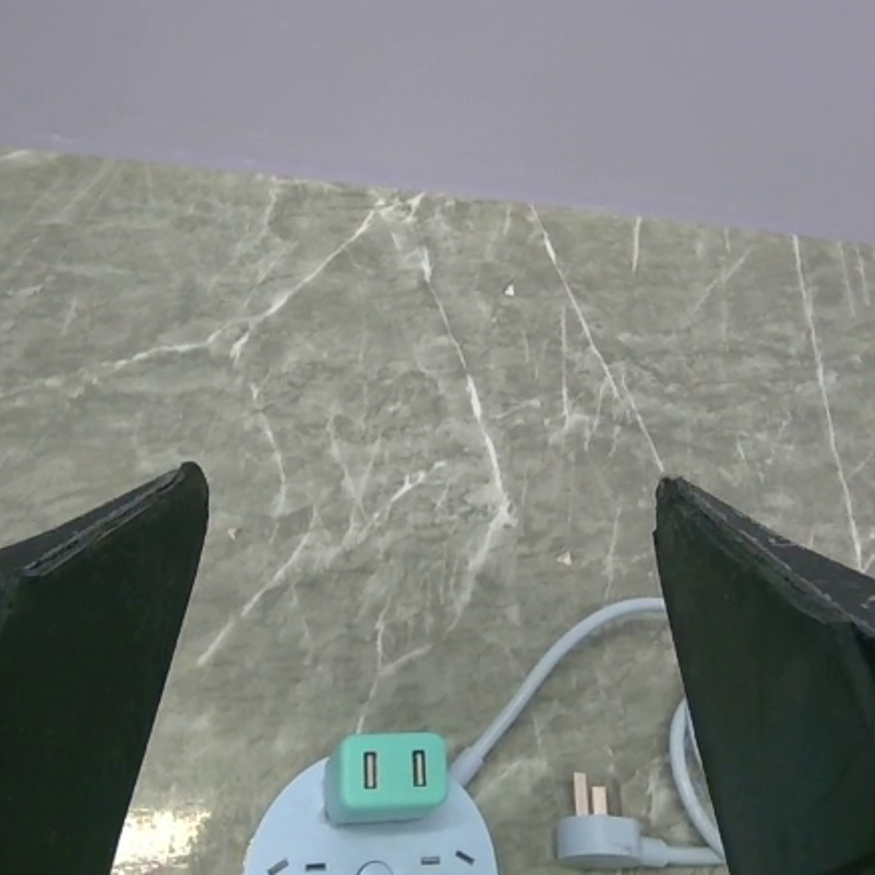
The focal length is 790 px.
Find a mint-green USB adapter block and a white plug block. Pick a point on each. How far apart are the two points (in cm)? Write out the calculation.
Mint-green USB adapter block: at (384, 775), depth ~ 28.3 cm
White plug block: at (294, 843), depth ~ 30.2 cm
Gap across the image ~ 5.2 cm
Depth gap = 30.2 - 28.3 = 1.9 cm
Distance = sqrt(gap across the image**2 + depth gap**2) = sqrt(5.2**2 + 1.9**2) = 5.5 cm
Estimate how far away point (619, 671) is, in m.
0.407
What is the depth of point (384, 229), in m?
0.549
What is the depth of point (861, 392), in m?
0.578
